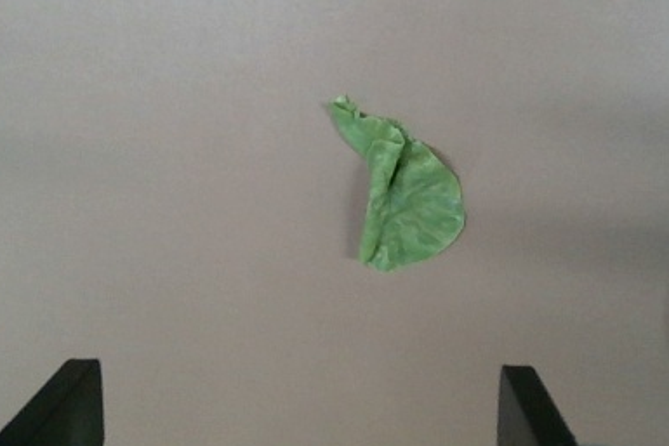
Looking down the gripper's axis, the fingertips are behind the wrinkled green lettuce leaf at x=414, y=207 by 372 mm.
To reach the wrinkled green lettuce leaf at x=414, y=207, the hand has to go right.
